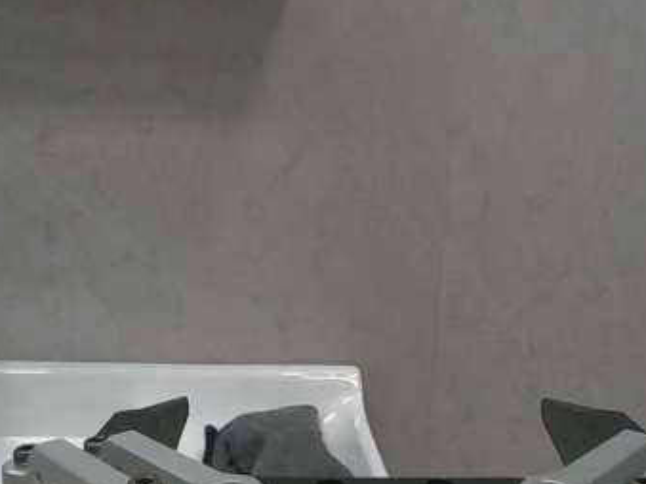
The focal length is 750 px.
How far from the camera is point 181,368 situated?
726 mm

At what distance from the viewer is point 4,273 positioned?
0.700m

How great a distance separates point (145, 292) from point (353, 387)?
222 mm

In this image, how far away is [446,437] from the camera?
0.785 m

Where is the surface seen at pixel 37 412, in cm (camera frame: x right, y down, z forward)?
(-27.0, 16.1, 70.1)

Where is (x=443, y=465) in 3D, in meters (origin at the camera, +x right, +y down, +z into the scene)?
(0.129, 0.240, 0.792)

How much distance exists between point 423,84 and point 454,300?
0.219 metres

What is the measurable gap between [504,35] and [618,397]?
40.6 centimetres

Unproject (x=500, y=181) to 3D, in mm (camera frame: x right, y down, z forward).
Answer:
(178, -60, 740)

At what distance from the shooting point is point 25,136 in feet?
2.229

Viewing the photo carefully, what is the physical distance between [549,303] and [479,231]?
111mm

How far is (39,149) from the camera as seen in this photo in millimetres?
683

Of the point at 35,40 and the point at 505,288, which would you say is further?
the point at 505,288

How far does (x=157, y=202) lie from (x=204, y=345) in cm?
14.9

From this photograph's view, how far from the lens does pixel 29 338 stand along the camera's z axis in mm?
715

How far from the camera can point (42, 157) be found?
0.684 metres

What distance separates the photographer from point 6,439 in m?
0.694

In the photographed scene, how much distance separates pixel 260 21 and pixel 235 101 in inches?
3.03

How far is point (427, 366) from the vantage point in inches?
30.24
